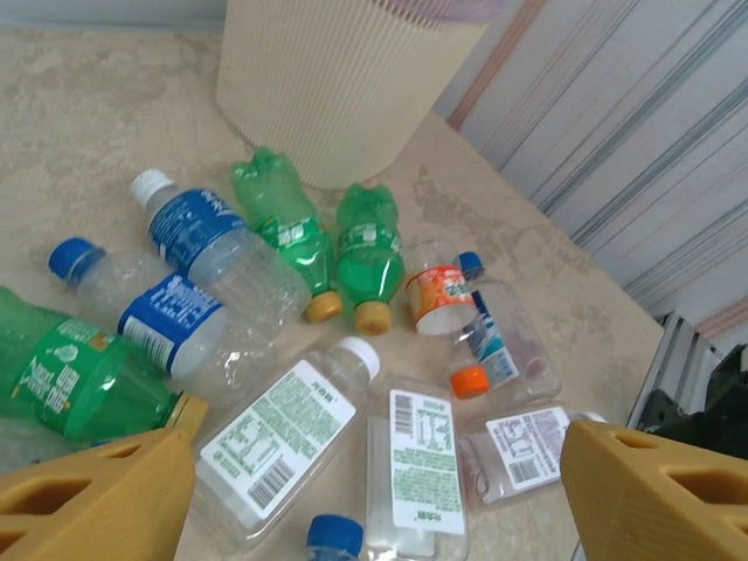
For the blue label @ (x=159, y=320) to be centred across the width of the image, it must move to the right.
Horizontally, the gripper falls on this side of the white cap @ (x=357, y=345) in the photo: right
